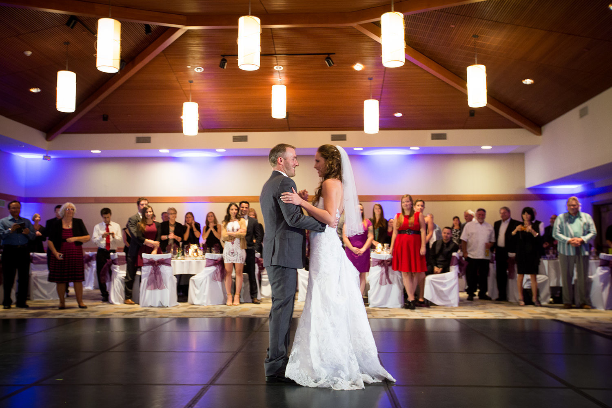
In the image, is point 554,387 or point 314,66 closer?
point 554,387

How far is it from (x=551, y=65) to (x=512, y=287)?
358 centimetres

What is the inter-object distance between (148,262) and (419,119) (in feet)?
20.7

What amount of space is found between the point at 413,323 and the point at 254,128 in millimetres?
6626

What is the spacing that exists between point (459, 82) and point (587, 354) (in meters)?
6.20

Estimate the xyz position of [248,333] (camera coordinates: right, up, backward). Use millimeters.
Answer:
(-555, -1249, -4668)

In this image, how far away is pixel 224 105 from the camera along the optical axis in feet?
32.8

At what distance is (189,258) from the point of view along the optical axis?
296 inches

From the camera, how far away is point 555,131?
9.58m

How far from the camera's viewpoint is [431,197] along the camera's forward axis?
1149cm

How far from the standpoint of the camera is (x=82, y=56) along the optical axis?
8289 mm

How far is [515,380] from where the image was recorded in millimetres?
3057

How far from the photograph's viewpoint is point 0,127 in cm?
939

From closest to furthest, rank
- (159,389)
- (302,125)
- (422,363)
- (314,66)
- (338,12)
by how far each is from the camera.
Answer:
(159,389) → (422,363) → (338,12) → (314,66) → (302,125)

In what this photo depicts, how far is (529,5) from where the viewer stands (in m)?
6.48

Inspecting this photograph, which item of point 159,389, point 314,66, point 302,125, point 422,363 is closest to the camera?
point 159,389

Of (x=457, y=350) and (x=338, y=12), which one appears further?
(x=338, y=12)

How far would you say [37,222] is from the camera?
337 inches

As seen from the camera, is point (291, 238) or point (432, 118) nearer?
point (291, 238)

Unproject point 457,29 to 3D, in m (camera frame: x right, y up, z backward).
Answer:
(2.33, 2.70, -7.50)

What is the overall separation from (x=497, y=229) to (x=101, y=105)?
8.00 metres

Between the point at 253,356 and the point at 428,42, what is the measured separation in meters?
6.43

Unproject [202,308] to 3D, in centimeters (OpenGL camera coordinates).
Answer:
(-144, -146, -678)
